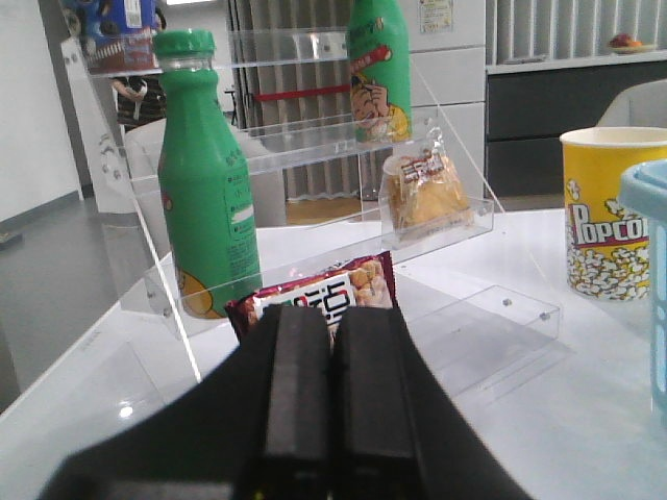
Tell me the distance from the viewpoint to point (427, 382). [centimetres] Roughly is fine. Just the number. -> 9
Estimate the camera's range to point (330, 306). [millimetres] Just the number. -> 384
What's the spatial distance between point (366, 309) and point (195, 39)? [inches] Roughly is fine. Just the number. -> 11
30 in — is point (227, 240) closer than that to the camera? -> yep
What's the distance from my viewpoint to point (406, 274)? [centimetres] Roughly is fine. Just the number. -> 71
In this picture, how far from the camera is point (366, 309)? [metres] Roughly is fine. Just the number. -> 0.11
